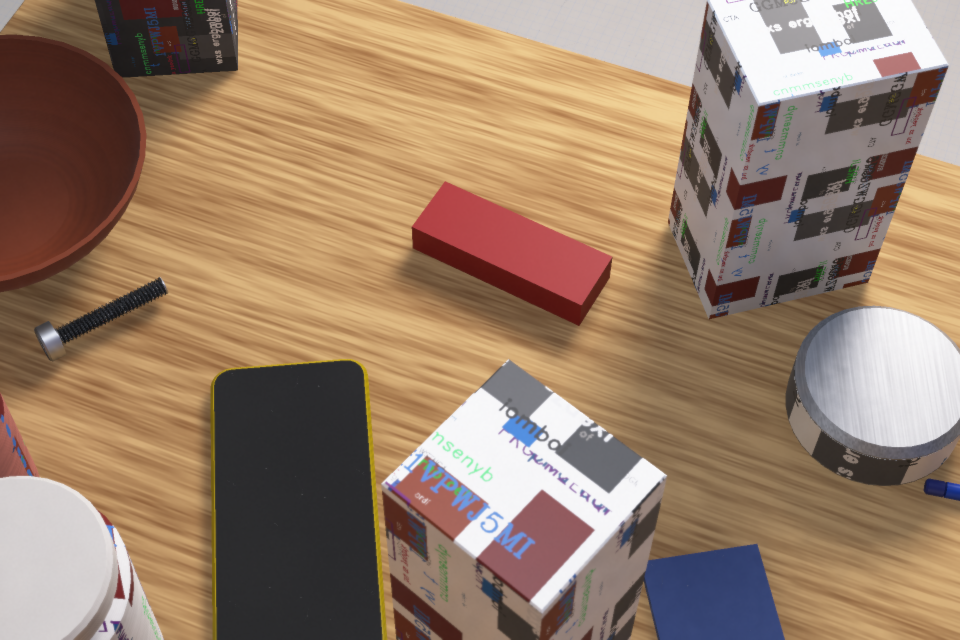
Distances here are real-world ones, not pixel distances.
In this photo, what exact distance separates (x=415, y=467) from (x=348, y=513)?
0.211m

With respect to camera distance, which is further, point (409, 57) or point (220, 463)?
point (409, 57)

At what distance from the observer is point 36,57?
2.792 ft

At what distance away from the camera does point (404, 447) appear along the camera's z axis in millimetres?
767

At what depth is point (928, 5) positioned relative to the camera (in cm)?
206.8

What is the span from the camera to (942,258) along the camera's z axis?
831 millimetres

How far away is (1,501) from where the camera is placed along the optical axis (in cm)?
61.6

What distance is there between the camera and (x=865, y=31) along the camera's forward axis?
694mm

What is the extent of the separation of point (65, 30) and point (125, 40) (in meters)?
0.065

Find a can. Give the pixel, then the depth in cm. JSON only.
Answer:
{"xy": [876, 395], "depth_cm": 74.4}

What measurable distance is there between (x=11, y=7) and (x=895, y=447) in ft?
5.296

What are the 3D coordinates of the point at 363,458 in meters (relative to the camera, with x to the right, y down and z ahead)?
(-0.055, 0.066, 0.754)

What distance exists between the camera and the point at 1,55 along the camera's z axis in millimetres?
851

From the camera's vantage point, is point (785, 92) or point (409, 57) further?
point (409, 57)

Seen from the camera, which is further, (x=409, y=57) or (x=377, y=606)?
(x=409, y=57)

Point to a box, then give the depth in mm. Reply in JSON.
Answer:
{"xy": [798, 144], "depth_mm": 702}

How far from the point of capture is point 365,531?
28.88 inches

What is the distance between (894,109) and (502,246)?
0.692 ft

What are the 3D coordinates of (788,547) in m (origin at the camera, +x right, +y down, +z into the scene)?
(0.144, 0.106, 0.740)
